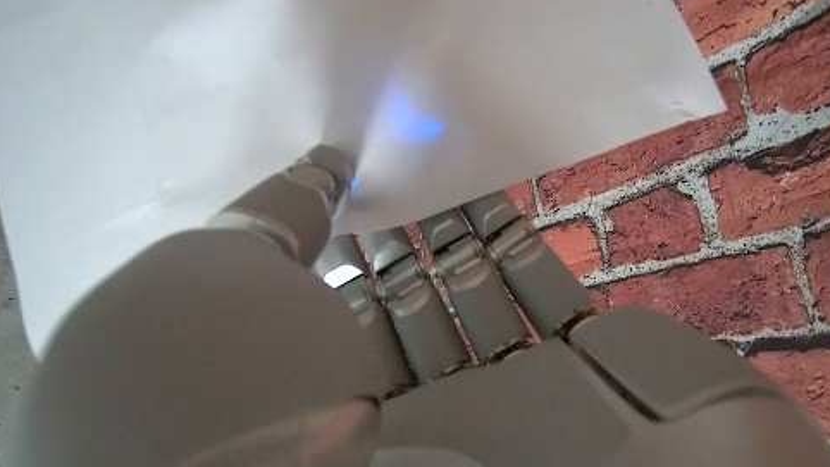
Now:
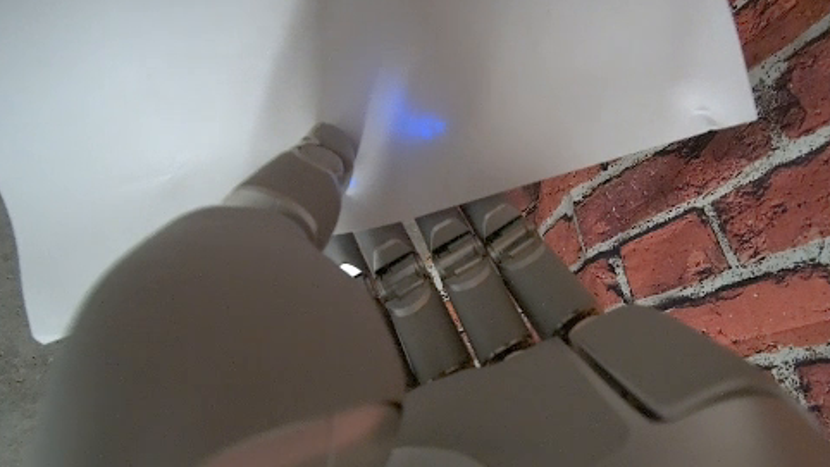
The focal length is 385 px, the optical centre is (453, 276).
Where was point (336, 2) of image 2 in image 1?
out of view
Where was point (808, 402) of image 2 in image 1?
hidden
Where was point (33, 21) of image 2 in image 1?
out of view
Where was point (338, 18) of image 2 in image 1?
out of view
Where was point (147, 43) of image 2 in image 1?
out of view
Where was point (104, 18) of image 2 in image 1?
out of view
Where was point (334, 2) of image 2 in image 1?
out of view
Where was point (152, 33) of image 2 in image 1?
out of view
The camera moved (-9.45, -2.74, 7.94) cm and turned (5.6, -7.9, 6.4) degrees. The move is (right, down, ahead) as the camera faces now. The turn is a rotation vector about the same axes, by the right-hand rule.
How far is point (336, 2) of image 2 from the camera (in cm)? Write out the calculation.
Same point in image 1: out of view, so can't triangulate
Estimated depth ≈ 13.6 cm
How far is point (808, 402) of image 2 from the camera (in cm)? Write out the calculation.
Same point in image 1: hidden, so can't triangulate
Estimated depth ≈ 30.3 cm
